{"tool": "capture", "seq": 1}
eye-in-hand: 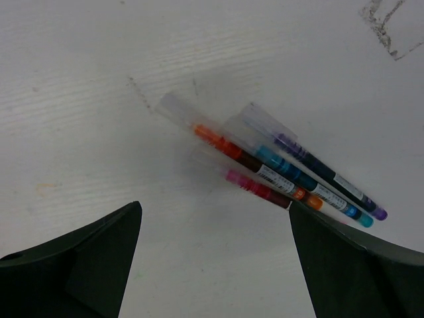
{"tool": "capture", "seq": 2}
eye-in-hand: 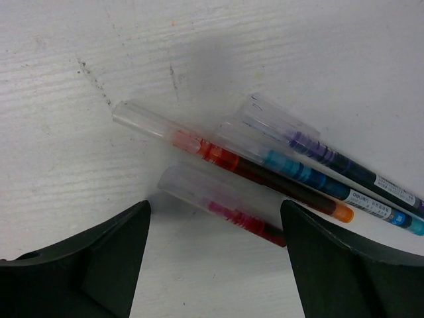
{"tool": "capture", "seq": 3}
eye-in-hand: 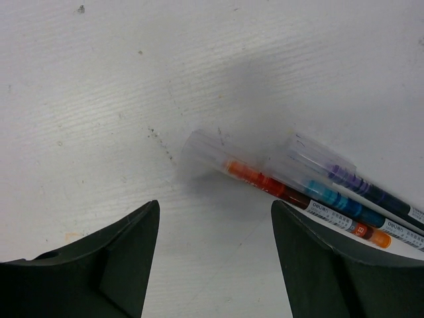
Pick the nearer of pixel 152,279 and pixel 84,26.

pixel 84,26

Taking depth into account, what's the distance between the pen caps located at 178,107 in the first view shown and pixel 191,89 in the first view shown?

1.5 cm

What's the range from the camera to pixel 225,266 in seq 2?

16.9 cm

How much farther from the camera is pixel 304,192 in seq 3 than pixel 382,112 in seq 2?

2.7 cm

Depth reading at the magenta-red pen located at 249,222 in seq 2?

15.3 cm

